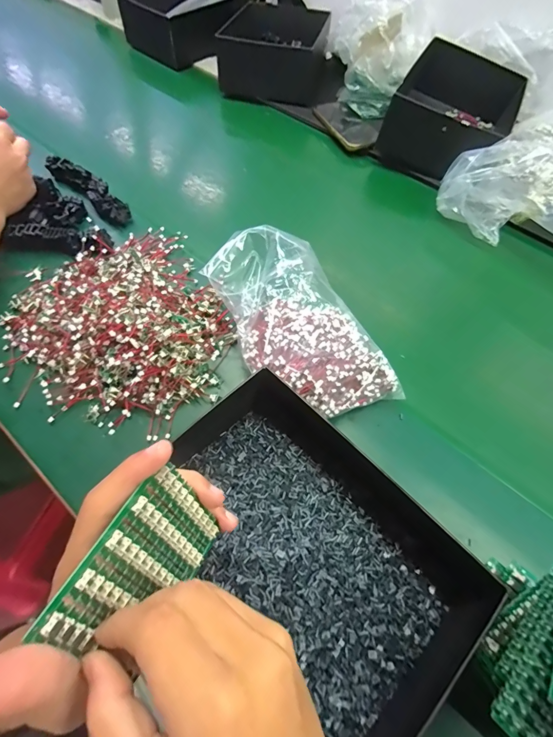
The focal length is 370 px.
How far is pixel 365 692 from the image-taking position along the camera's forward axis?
0.829 feet

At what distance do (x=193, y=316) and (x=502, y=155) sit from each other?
1.598 ft

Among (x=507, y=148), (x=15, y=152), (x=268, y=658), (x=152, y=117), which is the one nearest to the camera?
(x=268, y=658)

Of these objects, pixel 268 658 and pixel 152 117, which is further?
pixel 152 117

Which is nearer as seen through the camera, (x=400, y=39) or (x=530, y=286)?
(x=400, y=39)

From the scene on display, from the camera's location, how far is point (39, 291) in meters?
0.458

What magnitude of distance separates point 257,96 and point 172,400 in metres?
0.695

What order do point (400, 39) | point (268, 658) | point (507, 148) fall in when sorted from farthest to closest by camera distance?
point (400, 39) → point (507, 148) → point (268, 658)

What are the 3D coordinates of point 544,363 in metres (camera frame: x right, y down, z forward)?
(0.588, -0.011, 0.810)

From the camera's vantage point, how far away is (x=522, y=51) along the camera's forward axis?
2.161 ft

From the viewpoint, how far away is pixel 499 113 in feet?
2.349

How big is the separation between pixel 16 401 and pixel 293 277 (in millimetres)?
320

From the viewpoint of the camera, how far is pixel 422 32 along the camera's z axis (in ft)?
2.399

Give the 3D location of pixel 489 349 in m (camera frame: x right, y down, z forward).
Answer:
(0.509, -0.045, 0.884)

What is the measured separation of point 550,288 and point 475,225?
40.1 centimetres

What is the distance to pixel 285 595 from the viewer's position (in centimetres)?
26.2

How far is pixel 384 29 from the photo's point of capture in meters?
0.695

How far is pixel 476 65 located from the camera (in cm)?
68.9

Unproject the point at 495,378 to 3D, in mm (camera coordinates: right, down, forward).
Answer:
(513, 22, 866)

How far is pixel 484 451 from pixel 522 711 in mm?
711

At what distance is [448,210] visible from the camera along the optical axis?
22.20 inches

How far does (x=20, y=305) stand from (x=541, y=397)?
3.145ft

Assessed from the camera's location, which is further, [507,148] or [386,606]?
[507,148]
